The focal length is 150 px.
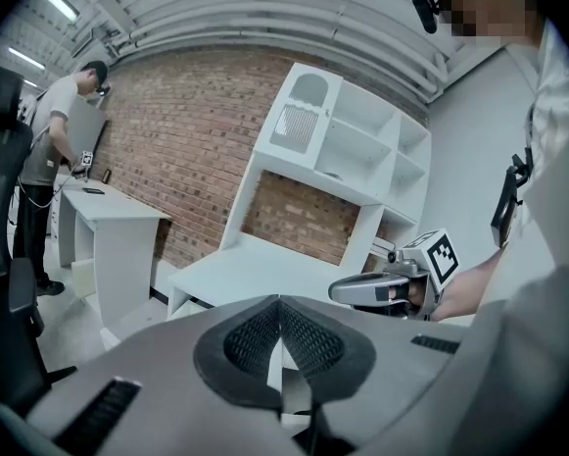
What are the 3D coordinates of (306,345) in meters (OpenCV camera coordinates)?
(0.014, 0.072, 0.078)

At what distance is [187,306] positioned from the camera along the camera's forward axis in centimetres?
41.5

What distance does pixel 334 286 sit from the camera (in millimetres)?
198

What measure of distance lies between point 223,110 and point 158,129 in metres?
0.641

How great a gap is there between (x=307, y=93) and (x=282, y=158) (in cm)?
42.9

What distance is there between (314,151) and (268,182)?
1.349ft

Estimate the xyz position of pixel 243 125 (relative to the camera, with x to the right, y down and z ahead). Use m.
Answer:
(-0.297, -0.754, 0.921)

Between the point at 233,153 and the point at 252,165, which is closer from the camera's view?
the point at 252,165

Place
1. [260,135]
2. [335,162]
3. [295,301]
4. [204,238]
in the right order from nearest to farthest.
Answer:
1. [295,301]
2. [260,135]
3. [335,162]
4. [204,238]

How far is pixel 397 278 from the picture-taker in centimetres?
16.8

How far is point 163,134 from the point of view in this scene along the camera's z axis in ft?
2.946

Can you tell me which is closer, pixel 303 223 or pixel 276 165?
pixel 276 165

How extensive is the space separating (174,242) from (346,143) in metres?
1.405

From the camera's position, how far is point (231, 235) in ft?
2.536

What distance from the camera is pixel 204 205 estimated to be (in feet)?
3.177

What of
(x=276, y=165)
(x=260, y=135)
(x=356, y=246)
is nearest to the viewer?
(x=260, y=135)

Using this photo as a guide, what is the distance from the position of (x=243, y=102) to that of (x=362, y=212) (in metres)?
1.186

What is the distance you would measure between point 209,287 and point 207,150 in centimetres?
99.0

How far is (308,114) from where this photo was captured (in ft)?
2.063

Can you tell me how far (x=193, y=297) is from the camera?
484 mm

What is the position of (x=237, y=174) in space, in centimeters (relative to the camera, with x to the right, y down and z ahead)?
(-32.4, -37.3, 95.6)

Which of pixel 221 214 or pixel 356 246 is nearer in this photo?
pixel 356 246

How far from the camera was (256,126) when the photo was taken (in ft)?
3.034
